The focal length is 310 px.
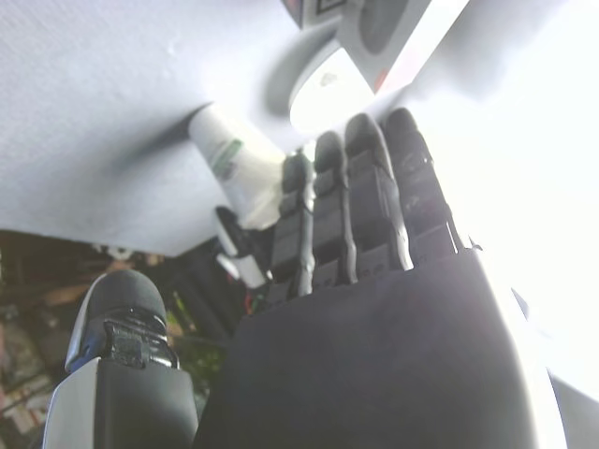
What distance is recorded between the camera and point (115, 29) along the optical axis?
19.1 cm

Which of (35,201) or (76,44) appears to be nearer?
(76,44)

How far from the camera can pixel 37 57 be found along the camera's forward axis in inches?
6.99

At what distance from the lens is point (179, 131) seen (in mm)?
329

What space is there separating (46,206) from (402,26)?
36.3 cm

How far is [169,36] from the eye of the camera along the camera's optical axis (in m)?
0.220

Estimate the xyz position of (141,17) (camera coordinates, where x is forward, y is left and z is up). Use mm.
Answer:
(194, 115, 143)

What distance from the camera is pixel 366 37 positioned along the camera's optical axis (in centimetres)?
23.0

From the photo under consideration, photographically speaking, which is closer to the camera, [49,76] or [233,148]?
[49,76]

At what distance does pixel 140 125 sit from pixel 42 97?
8.7cm

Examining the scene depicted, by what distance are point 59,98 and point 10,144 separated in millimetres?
54

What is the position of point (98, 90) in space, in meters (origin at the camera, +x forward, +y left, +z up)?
(0.224, 0.163, 0.110)

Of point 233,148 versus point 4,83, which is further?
point 233,148

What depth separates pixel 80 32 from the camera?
179mm

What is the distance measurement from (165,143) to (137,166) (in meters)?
0.043

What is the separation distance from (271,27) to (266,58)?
0.119 feet

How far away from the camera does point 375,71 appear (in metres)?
0.239

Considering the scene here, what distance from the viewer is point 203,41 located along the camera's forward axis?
24.3cm

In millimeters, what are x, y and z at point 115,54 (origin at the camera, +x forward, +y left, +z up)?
(207, 140, 126)

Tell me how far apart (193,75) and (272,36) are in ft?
0.271

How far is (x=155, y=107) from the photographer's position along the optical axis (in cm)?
27.6
